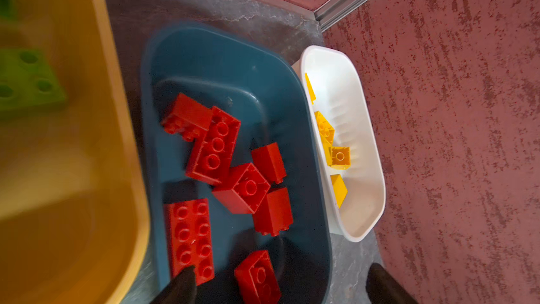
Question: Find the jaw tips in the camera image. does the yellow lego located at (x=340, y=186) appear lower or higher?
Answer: higher

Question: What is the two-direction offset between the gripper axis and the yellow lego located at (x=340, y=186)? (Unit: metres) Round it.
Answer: right: 0.09 m; down: 0.10 m

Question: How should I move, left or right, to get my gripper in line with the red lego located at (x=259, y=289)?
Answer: left

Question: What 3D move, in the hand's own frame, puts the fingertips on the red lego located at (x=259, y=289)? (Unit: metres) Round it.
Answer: left: 0.02 m; down: 0.11 m; forward: 0.07 m

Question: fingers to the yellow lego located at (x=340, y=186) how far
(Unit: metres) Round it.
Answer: 0.25 m

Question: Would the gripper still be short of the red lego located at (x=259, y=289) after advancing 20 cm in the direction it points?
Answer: no

